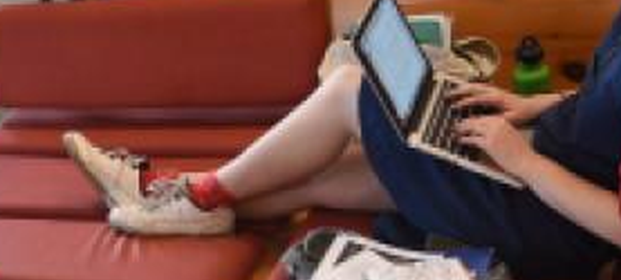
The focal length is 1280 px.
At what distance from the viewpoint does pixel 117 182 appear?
8.48ft

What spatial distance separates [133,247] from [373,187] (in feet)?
1.58

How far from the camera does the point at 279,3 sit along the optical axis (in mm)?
2751

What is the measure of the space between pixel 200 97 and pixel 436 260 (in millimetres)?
900

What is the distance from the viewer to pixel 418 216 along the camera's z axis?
2.29 metres

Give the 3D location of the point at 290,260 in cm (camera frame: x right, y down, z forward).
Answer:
(-4, 22, 228)

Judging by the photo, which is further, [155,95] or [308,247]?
[155,95]

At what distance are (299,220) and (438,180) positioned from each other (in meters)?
0.40

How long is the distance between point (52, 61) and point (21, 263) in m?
0.66

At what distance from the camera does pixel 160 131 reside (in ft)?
9.58

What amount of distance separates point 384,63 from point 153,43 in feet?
2.60

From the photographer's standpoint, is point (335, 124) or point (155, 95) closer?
point (335, 124)

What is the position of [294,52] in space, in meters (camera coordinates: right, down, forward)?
(-0.03, -0.19, 2.77)

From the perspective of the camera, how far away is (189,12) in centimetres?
284

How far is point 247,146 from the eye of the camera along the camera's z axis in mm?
2781

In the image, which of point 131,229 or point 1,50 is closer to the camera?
point 131,229

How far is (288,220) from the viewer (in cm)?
257

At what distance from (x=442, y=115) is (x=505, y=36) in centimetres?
48

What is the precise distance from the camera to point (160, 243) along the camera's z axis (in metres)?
2.49

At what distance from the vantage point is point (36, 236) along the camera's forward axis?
2.55m

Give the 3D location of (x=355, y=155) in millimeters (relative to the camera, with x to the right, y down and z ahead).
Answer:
(86, 31, 2497)
